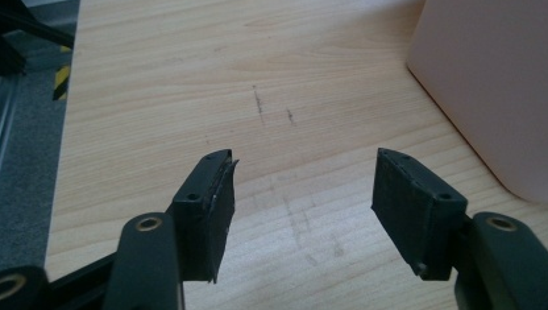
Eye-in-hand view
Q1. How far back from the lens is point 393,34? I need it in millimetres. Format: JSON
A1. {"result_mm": 258}

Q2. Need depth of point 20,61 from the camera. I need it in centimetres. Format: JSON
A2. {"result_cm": 114.8}

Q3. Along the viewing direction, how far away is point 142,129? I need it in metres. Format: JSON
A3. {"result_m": 0.217}

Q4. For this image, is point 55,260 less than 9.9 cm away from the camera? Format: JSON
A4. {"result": false}

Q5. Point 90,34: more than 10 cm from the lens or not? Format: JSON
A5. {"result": true}

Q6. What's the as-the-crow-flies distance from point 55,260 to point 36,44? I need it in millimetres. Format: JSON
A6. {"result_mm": 1525}

